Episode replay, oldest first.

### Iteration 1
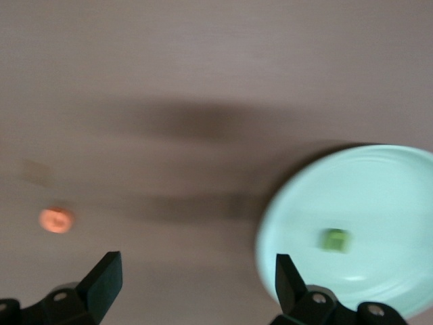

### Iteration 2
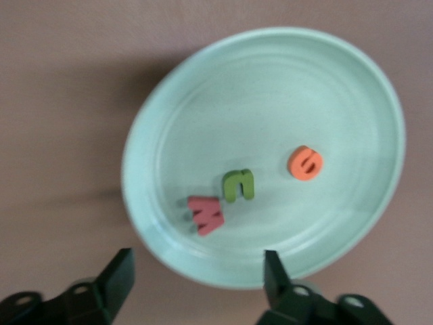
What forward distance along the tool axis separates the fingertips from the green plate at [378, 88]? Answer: To be level with the green plate at [378, 88], the gripper must still advance 1.7 cm.
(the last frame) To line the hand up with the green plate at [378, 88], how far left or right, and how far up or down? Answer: The horizontal and vertical correction to target the green plate at [378, 88] is 11.6 cm to the right and 10.7 cm up.
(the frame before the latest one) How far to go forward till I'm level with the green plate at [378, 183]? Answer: The gripper's remaining advance to be level with the green plate at [378, 183] is 8.5 cm.
